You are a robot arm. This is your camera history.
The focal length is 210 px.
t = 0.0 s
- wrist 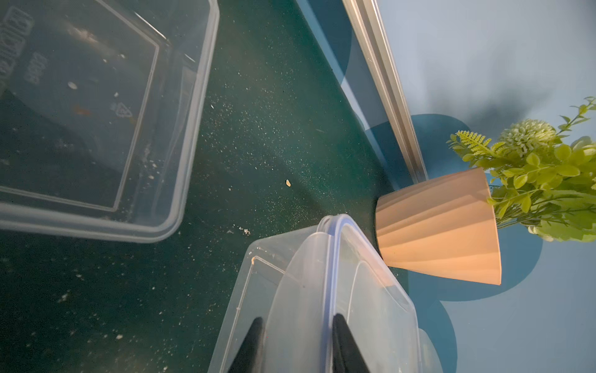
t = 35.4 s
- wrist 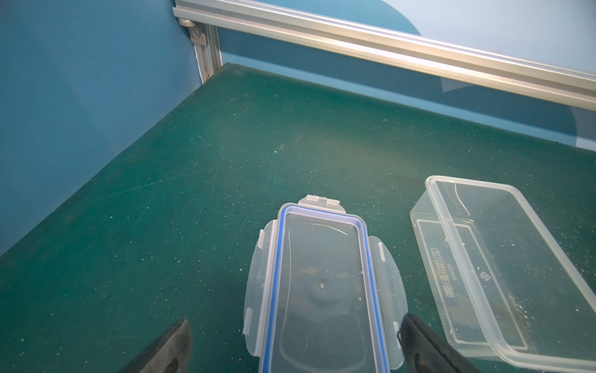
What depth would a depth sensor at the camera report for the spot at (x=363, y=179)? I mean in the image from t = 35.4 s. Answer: Somewhere near 24.8 cm.
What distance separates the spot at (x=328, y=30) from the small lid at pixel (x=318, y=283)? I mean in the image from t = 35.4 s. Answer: Straight line: 31.7 cm.
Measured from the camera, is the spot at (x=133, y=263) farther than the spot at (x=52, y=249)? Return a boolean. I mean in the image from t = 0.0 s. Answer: true
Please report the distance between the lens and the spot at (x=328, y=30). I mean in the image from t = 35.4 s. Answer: Roughly 29.6 cm.
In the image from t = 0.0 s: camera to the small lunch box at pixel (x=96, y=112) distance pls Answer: Around 10.4 cm.
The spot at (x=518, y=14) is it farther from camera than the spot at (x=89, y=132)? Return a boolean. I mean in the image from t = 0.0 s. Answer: true
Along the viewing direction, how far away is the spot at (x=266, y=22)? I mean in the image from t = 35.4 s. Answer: It's roughly 30.3 cm from the lens.
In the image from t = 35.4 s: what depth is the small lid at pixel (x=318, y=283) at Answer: Estimated at 16.8 cm.
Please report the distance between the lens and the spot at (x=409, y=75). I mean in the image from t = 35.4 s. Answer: Estimated at 32.6 cm.
